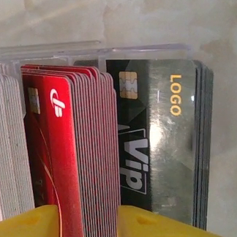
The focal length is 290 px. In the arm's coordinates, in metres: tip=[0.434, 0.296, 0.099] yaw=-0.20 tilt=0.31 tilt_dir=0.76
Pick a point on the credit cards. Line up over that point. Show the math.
Credit cards: pixel (72, 152)
Where the gripper would land: (79, 192)
Gap right in the picture ≈ -0.002 m
Gap up in the picture ≈ 0.017 m
Picture right, in the arm's axes = (cos(yaw), sin(yaw)) = (cos(-0.20), sin(-0.20)) = (0.980, -0.199)
Picture up, in the arm's axes = (-sin(yaw), cos(yaw)) = (0.199, 0.980)
Move = gap right × picture right + gap up × picture up = -0.002 × (0.980, -0.199) + 0.017 × (0.199, 0.980) = (0.001, 0.017) m
New position = tip + move = (0.434, 0.296) + (0.001, 0.017) = (0.435, 0.313) m
Distance to move = √(0.001² + 0.017²) = 0.017 m
Lined up already (within 0.02 m)? 0.017 < 0.02, so yes
